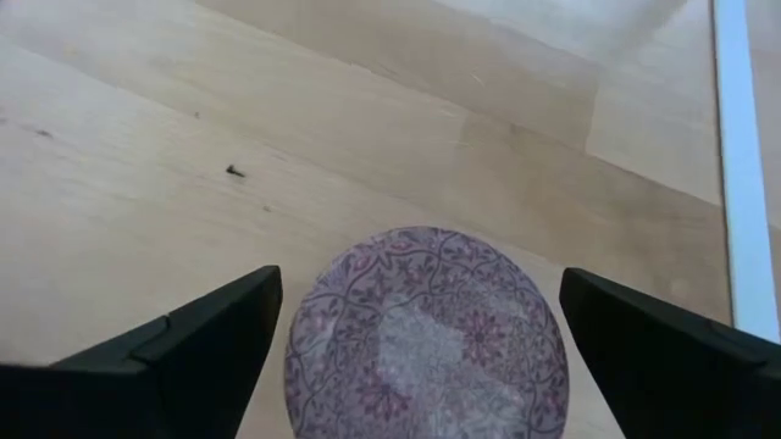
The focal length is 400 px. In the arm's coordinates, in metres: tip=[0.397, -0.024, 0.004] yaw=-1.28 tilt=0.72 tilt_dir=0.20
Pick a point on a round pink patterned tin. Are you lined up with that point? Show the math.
Round pink patterned tin: pixel (427, 329)
Spot straight below the gripper: (426, 283)
Gap right in the image ≈ -0.004 m
Gap up in the image ≈ -0.014 m
Image right, in the arm's axes = (cos(yaw), sin(yaw)) = (cos(-1.28), sin(-1.28)) = (0.287, -0.958)
Image up, in the arm's axes = (-sin(yaw), cos(yaw)) = (0.958, 0.287)
Move = gap right × image right + gap up × image up = -0.004 × (0.287, -0.958) + (-0.014) × (0.958, 0.287) = (-0.015, 0.000) m
Goal = tip + move = (0.397, -0.024) + (-0.015, 0.000) = (0.382, -0.024) m
Length of the move = √((-0.015)² + 0.000²) = 0.015 m
Lined up (within 0.02 m)? 0.015 < 0.02, so yes
